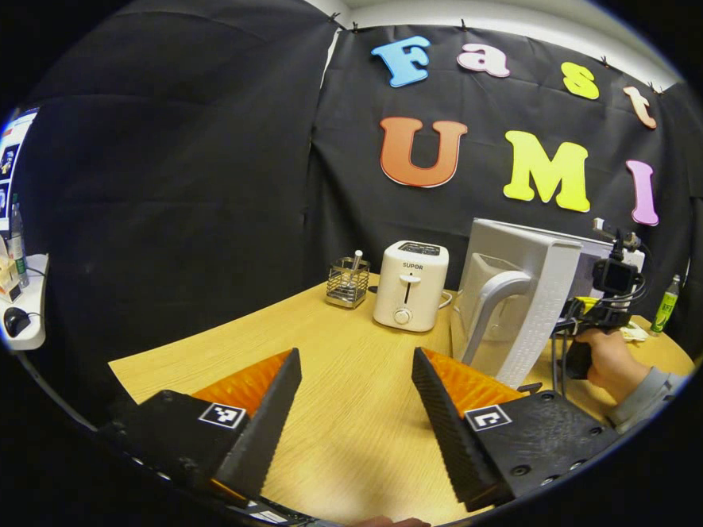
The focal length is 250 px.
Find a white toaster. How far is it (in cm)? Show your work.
Pixel: (414, 262)
Opposite edges: (379, 280), (442, 291)
Size in the image = √((442 − 379)² + (291 − 280)²) = 64 px
True size ≈ 11.3 cm
Depth = focal length × true size ÷ size in the image = 250 × 11.3 ÷ 64 = 44.1 cm
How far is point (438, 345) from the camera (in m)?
0.388
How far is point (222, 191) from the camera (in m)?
0.670
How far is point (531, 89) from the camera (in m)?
0.663
